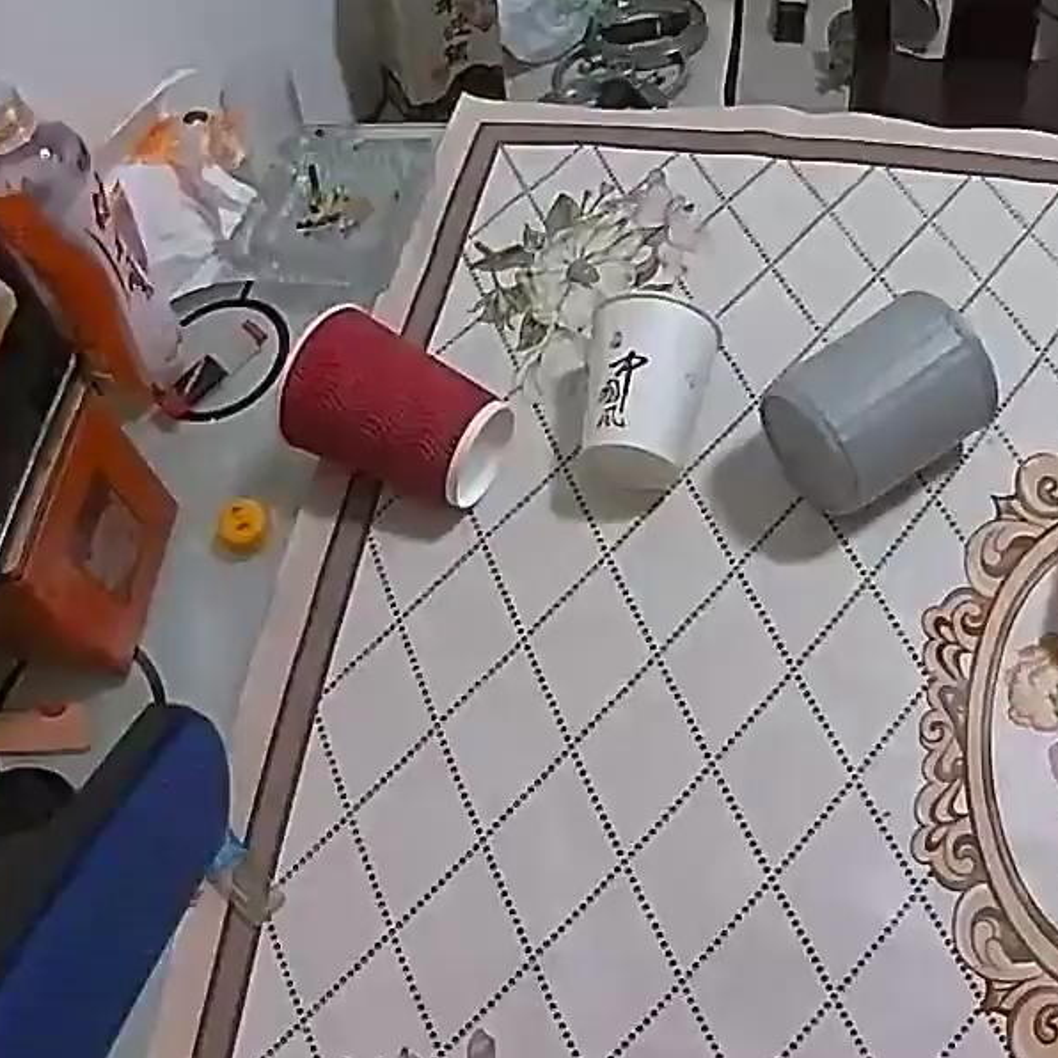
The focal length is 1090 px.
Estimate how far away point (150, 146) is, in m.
0.692
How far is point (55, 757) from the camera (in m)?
0.507
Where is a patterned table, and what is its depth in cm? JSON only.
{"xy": [661, 789], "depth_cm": 49.3}
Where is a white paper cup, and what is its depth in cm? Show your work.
Location: (647, 389)
Edges: (622, 493), (663, 288)
Size in the image = sqrt((663 - 622)^2 + (493 - 288)^2) = 209 px
True size ≈ 11.1 cm
Distance = focal length * true size / size in the image = 1090 * 11.1 / 209 = 57.9 cm
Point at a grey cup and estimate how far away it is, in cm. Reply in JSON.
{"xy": [877, 402], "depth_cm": 53.0}
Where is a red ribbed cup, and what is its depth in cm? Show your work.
Location: (389, 407)
Edges: (360, 477), (425, 351)
Size in the image = sqrt((425 - 360)^2 + (477 - 351)^2) = 142 px
True size ≈ 7.6 cm
Distance = focal length * true size / size in the image = 1090 * 7.6 / 142 = 58.3 cm
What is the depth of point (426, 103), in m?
1.217
